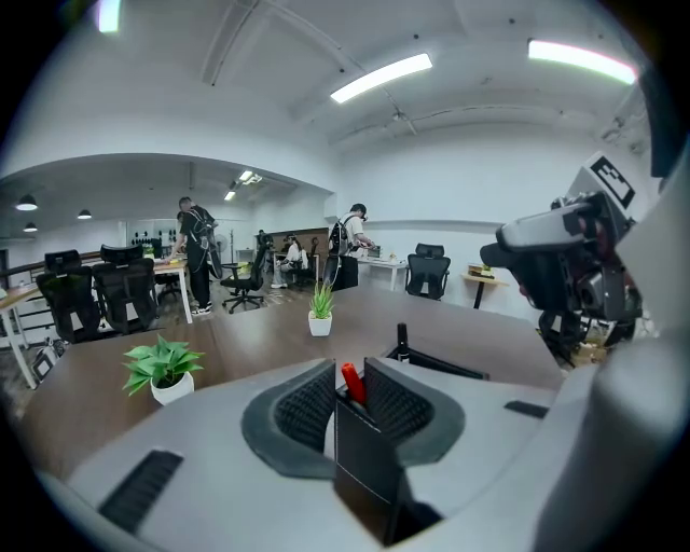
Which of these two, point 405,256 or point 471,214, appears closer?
point 471,214

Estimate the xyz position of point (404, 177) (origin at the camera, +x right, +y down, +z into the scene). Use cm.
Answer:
(98.2, -172.2, 247.3)

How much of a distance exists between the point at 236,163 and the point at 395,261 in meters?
2.868

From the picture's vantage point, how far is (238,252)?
498.4cm

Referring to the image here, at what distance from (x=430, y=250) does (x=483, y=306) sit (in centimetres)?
133.7

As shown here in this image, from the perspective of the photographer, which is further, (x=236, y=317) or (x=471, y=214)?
(x=471, y=214)

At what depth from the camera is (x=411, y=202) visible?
2.498 metres

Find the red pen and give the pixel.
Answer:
(352,381)

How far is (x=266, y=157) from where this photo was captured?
6.890 feet

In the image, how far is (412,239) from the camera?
267.6 cm

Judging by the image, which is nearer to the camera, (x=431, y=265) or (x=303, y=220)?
(x=431, y=265)

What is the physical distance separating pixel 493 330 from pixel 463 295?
2337 millimetres

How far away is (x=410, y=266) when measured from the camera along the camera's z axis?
204.0cm

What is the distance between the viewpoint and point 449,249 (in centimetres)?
233.0

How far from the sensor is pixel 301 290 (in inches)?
136.54

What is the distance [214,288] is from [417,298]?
4108 millimetres

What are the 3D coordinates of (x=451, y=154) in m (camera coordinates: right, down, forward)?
(1.621, -1.920, 1.939)

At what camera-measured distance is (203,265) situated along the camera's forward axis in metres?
1.799
